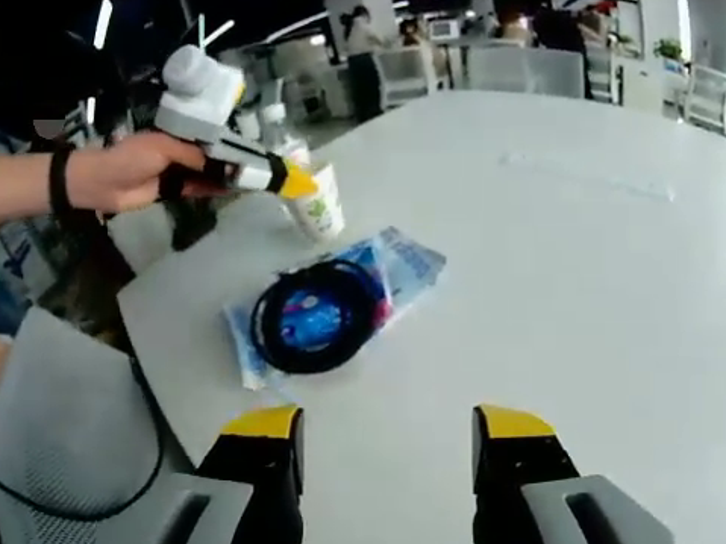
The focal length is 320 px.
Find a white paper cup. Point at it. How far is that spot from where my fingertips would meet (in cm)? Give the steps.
Where the fingertips would meet: pixel (403, 396), depth ≈ 12.8 cm
White paper cup: pixel (317, 212), depth ≈ 35.7 cm
Forward = object depth − fingertip depth = 35.7 − 12.8 = 22.9 cm
Right of the fingertips ≈ -7.9 cm
Down from the fingertips ≈ -11.5 cm
Straight-line distance = √(forward² + right² + down²) = √(22.9² + (-7.9)² + (-11.5)²) = 26.8 cm
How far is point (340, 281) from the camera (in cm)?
29.9
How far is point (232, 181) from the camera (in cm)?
25.8
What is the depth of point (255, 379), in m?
0.247
